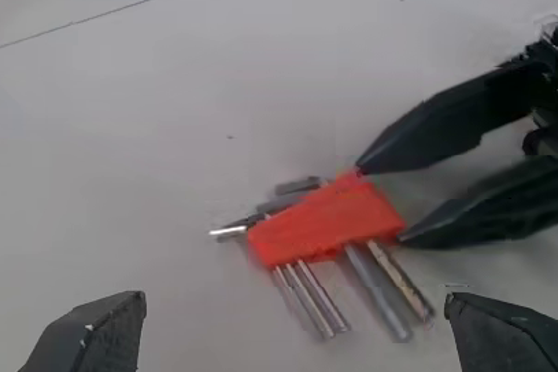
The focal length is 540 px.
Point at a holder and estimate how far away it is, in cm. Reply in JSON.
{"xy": [326, 224], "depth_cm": 17.9}
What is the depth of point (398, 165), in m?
0.195
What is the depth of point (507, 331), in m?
0.082
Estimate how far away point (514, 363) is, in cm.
7.9
